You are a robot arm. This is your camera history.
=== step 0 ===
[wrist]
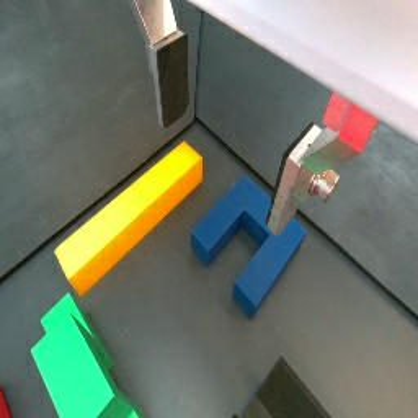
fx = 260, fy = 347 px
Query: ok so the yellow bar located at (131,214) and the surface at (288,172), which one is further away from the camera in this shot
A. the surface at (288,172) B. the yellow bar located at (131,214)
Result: B. the yellow bar located at (131,214)
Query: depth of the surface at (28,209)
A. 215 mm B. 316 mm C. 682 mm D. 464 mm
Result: B. 316 mm
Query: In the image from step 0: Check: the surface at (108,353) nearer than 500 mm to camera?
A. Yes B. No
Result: A. Yes
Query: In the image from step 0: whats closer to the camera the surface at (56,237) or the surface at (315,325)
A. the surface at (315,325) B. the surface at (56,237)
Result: A. the surface at (315,325)
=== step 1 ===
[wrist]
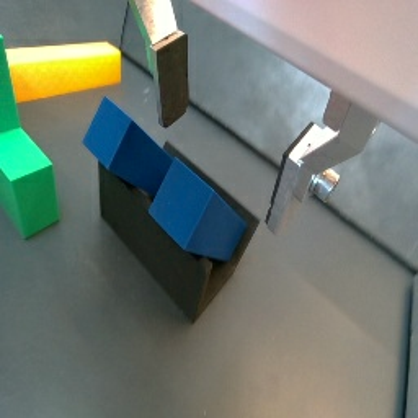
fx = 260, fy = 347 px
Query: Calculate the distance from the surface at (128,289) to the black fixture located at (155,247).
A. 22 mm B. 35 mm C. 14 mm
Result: B. 35 mm
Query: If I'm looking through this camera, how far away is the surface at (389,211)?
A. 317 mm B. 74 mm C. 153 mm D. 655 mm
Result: A. 317 mm
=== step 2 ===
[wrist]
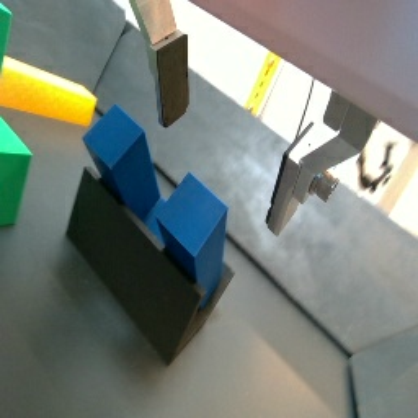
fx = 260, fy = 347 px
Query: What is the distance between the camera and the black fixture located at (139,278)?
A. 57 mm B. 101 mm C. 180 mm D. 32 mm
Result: C. 180 mm
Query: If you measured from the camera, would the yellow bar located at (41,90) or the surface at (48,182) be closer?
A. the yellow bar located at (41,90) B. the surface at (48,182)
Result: B. the surface at (48,182)
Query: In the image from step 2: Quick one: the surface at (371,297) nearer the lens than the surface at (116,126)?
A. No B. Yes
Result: A. No
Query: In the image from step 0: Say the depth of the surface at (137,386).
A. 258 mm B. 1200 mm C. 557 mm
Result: A. 258 mm
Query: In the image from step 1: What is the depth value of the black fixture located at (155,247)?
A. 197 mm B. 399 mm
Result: A. 197 mm
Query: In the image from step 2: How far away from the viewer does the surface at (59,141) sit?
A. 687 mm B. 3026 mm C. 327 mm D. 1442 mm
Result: C. 327 mm
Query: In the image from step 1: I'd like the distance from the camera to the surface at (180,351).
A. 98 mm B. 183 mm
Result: B. 183 mm
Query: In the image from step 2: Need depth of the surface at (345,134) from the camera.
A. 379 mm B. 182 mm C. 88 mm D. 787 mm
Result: C. 88 mm
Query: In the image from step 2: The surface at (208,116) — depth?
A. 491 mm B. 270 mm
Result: A. 491 mm
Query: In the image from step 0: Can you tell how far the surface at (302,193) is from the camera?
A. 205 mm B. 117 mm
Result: B. 117 mm
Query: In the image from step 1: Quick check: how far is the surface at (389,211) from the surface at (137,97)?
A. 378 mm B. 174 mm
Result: A. 378 mm
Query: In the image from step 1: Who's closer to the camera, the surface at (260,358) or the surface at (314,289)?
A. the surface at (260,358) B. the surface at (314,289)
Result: A. the surface at (260,358)
